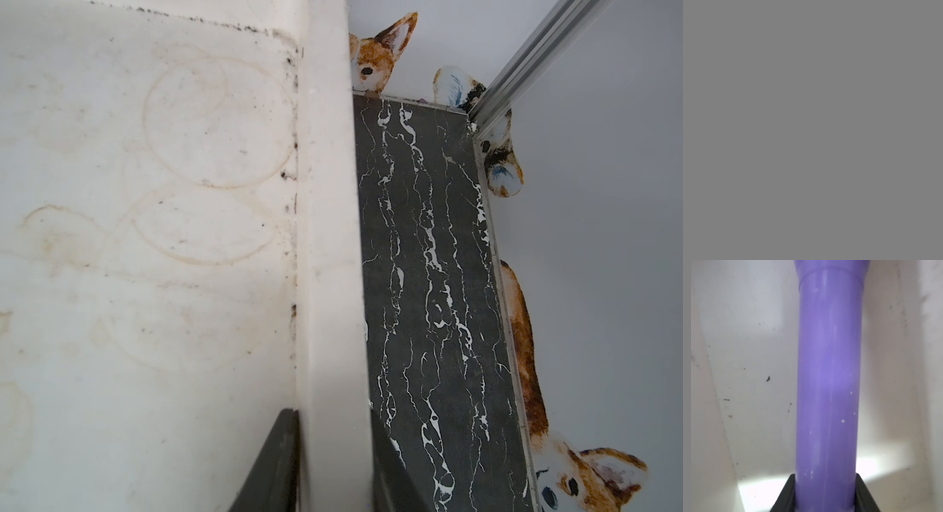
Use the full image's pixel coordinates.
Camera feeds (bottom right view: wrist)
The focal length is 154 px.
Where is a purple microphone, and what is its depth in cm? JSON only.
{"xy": [829, 379], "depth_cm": 7.1}
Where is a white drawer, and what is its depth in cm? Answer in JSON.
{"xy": [757, 355], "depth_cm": 11.4}
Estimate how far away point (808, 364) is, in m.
0.07
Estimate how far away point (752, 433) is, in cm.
12.0
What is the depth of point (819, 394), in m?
0.07
